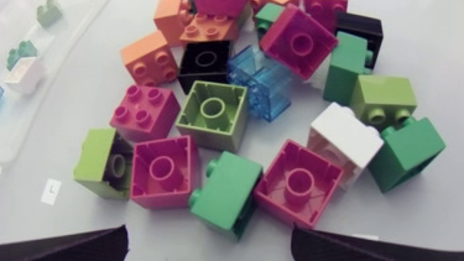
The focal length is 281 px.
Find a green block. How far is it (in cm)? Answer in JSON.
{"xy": [227, 194], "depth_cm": 11.6}
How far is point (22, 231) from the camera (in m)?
0.168
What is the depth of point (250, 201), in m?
0.126
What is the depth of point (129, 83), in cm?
20.4
